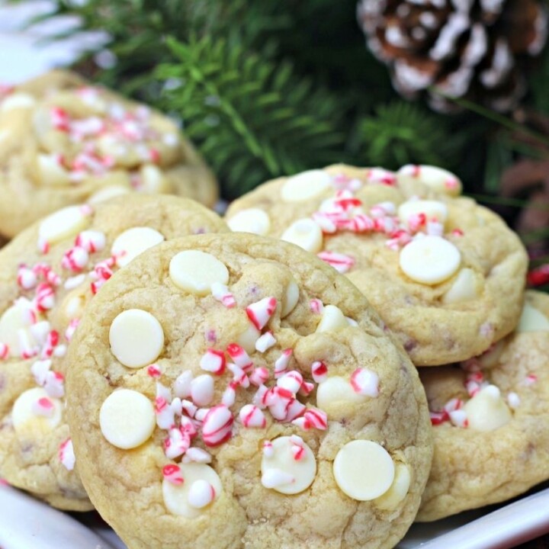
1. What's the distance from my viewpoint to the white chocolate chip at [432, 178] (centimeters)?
Close to 26.0cm.
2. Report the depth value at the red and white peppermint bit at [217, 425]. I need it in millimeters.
Looks like 205mm.
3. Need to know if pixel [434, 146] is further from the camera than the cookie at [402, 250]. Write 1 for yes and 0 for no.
1
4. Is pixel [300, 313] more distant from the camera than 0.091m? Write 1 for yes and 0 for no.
1
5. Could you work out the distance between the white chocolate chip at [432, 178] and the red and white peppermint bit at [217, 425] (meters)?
About 0.083m apart.
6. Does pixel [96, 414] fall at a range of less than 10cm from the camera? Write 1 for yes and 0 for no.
0
